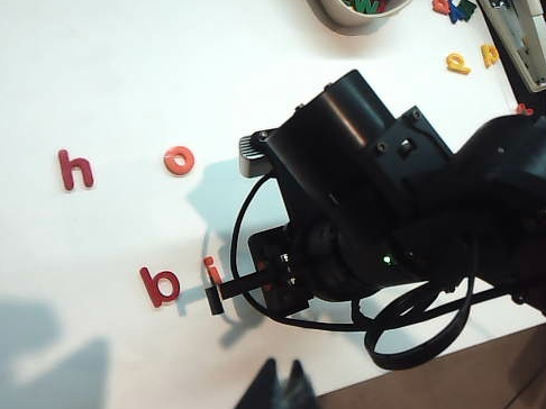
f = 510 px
<question>How far am I from the red letter at 151,282, measured at the fingertips?</question>
<answer>Around 32.5 centimetres</answer>
